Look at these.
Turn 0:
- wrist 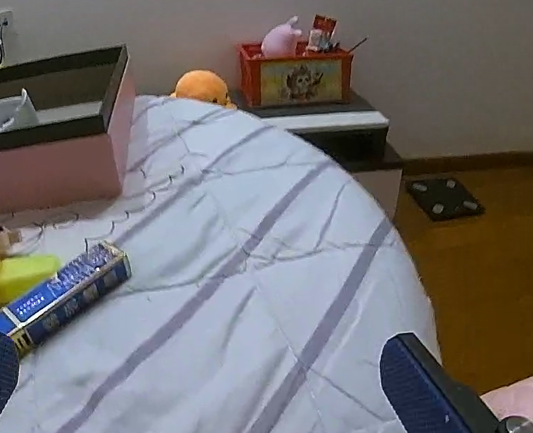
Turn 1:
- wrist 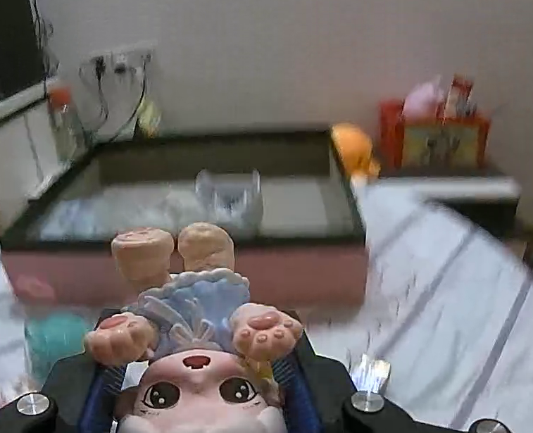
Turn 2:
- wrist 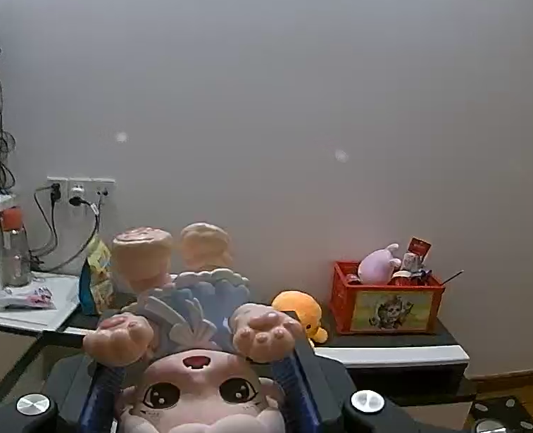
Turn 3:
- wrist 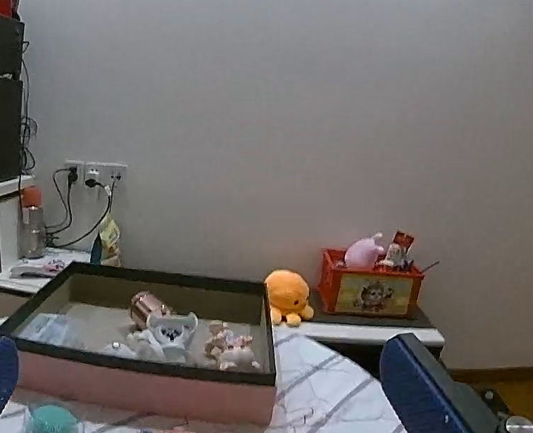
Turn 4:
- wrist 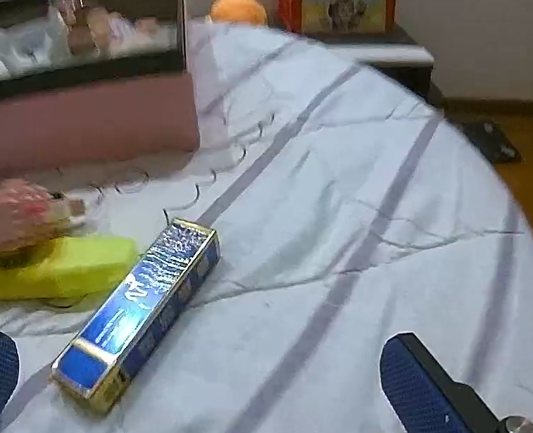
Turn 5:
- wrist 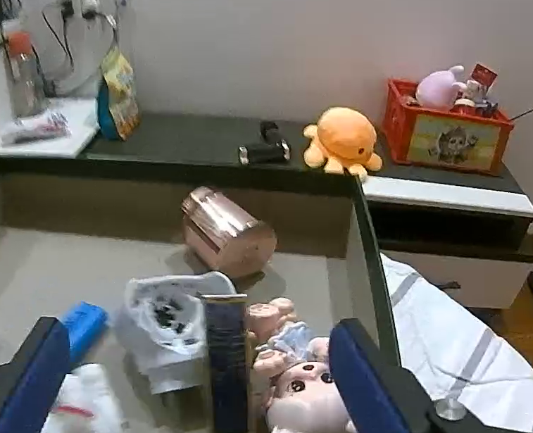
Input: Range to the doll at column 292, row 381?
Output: around 183 mm
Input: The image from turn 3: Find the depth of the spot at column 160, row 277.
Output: around 579 mm
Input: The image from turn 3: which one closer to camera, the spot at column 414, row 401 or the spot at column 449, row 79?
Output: the spot at column 414, row 401
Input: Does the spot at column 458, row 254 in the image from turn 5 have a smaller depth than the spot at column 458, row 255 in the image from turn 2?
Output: yep
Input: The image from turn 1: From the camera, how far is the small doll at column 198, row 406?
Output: around 83 mm
